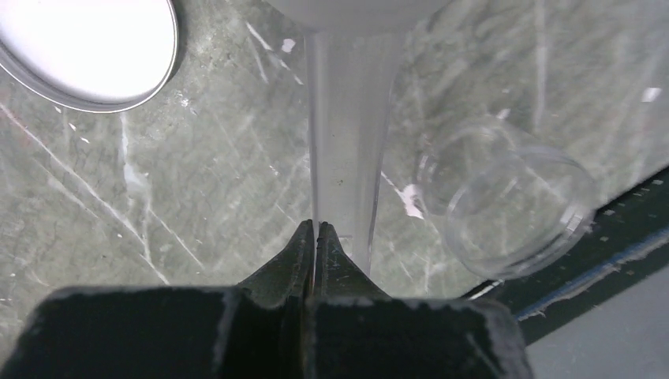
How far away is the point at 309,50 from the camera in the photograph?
0.597 ft

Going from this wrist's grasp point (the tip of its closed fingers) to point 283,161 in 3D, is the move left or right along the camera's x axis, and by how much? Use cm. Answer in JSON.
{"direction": "left", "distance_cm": 2.5}

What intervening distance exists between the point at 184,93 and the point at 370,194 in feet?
0.428

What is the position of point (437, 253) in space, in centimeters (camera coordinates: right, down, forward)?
(8.4, 5.0, 27.6)

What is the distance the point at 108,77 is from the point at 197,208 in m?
0.089

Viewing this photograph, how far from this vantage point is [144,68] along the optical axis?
0.566ft

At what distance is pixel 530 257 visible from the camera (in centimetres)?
29.6

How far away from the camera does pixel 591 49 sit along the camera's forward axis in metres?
0.206

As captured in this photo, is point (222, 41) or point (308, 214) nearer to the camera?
point (222, 41)

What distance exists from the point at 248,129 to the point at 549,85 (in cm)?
19.0

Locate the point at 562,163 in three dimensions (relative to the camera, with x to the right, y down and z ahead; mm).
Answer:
(168, -20, 247)

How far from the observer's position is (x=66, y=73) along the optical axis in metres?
0.169

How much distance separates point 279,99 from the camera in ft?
0.635

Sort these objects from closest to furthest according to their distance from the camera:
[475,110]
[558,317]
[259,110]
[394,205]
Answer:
1. [259,110]
2. [475,110]
3. [394,205]
4. [558,317]

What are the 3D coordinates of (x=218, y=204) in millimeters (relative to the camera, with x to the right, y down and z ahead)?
(-75, 8, 222)

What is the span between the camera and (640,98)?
9.01 inches

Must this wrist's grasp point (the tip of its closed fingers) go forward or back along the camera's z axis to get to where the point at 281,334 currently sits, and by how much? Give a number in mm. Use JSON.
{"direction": "back", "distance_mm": 101}

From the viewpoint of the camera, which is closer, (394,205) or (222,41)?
(222,41)

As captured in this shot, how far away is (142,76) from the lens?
17.4cm

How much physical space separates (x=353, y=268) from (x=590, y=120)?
0.758 feet

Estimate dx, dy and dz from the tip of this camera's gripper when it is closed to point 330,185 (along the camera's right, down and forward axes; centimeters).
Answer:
(0.4, -2.1, 7.6)

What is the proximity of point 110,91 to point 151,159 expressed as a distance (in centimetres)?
4.2

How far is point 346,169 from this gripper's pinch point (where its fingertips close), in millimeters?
80

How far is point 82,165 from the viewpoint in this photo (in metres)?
0.196

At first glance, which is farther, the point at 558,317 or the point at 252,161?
the point at 558,317

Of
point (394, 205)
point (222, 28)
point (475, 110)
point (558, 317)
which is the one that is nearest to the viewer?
point (222, 28)

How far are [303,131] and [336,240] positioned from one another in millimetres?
103
